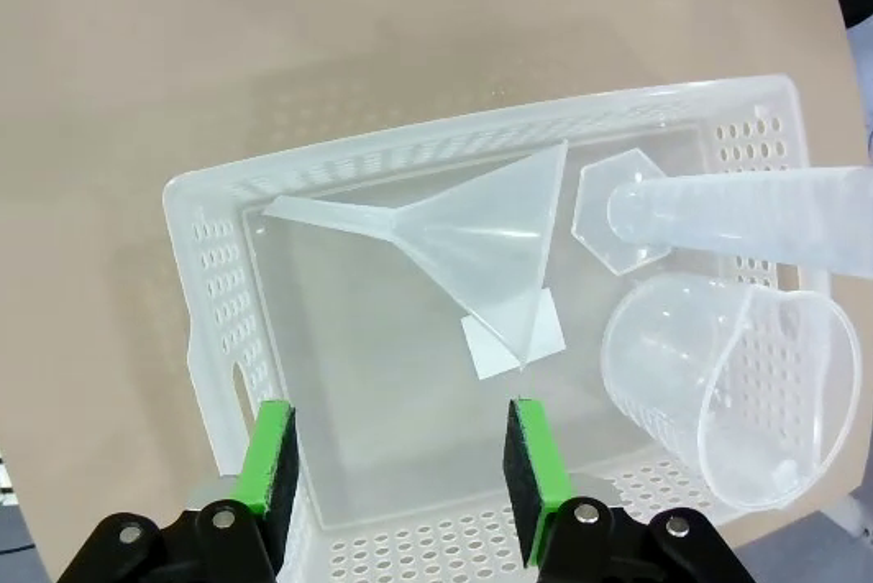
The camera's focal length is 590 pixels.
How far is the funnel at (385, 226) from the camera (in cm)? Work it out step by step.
Physical size ≈ 14.3 cm
Edges: (269, 205), (547, 255)
Size in pixels = √((547 - 269)² + (255 - 205)²) = 282 px
Distance from the camera = focal length · physical size / size in pixels = 590 · 14.3 / 282 = 29.9 cm
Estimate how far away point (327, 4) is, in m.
0.279
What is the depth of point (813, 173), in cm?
14.4
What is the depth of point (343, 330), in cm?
30.0
